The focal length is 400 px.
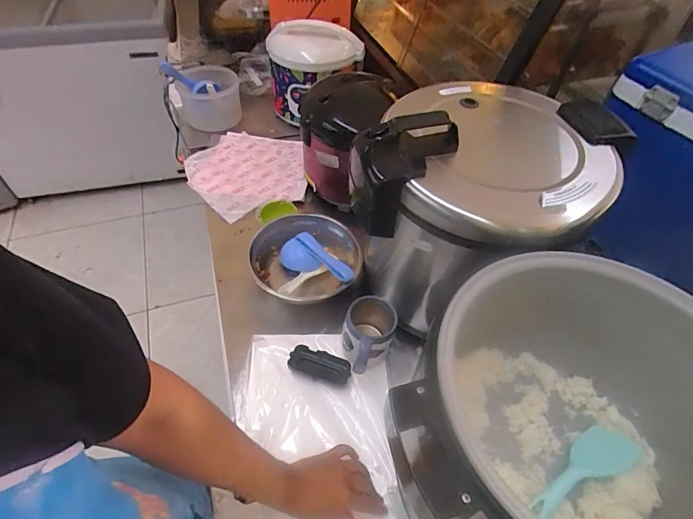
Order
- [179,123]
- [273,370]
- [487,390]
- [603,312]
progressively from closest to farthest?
[603,312] → [487,390] → [273,370] → [179,123]

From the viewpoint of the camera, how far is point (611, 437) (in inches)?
22.90

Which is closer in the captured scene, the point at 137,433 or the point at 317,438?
the point at 137,433

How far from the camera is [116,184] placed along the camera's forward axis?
2369 mm

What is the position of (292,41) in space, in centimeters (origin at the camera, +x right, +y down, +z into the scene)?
(-16.1, -65.0, 120.4)

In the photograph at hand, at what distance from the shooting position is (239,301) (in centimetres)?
88.3

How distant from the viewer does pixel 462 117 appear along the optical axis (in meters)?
0.74

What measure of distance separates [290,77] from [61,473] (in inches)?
43.38

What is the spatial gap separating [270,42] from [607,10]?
875 mm

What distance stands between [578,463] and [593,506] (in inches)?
1.98

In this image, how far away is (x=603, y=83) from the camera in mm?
982

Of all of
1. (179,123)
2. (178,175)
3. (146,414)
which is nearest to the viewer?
(146,414)

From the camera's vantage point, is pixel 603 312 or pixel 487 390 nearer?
pixel 603 312

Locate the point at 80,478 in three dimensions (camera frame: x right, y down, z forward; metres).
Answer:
(-0.172, 0.142, 0.262)

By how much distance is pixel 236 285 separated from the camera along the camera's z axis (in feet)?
2.96

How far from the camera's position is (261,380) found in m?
0.71

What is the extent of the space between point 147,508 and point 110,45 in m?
2.12

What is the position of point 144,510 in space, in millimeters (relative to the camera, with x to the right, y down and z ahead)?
(-174, 217, 349)

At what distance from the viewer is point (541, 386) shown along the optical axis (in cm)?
63.7

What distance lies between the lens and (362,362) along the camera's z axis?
0.68 metres

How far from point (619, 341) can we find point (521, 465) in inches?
8.60

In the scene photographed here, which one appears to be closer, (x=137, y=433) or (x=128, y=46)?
(x=137, y=433)

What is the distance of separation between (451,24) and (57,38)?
1.72 m
